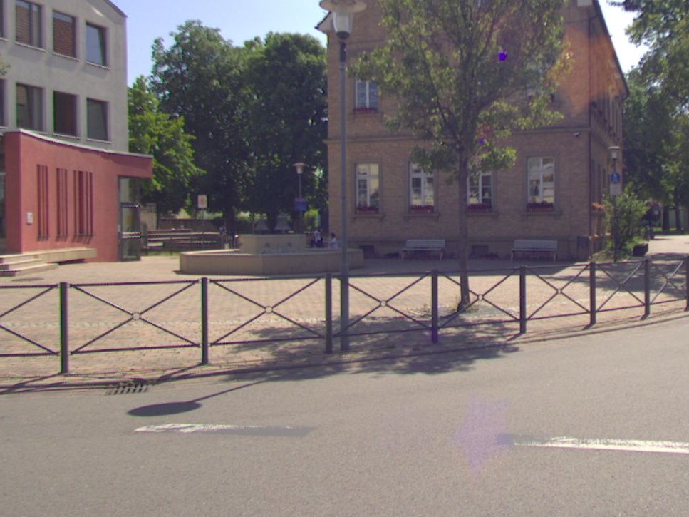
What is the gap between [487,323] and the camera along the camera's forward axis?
11619 millimetres

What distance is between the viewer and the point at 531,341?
9980mm

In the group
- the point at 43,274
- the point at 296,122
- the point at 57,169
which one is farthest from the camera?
the point at 296,122

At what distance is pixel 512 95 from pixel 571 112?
1541cm

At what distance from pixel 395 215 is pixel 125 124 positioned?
1403 cm

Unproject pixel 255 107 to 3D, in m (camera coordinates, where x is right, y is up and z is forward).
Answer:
(-5.66, 9.63, 47.44)

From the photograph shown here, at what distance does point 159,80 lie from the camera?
4987 centimetres

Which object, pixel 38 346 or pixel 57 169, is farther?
pixel 57 169

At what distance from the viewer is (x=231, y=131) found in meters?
47.2

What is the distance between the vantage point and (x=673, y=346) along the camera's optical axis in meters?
9.06

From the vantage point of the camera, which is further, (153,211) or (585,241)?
(153,211)

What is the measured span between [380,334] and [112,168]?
23018 millimetres

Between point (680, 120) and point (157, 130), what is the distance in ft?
93.5

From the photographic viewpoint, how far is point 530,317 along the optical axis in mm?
10573

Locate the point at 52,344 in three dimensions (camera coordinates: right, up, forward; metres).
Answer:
(-4.01, -1.15, 10.75)

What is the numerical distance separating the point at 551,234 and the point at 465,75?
15.5 m

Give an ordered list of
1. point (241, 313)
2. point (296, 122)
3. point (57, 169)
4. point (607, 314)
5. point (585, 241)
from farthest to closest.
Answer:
point (296, 122) → point (57, 169) → point (585, 241) → point (241, 313) → point (607, 314)

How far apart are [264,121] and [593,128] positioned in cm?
2239

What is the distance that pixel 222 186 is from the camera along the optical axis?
157 feet

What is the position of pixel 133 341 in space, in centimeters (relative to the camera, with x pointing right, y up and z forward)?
(-298, -115, 1093)

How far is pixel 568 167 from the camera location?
2648cm

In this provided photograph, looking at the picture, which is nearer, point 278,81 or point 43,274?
point 43,274

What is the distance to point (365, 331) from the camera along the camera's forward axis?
1117 cm
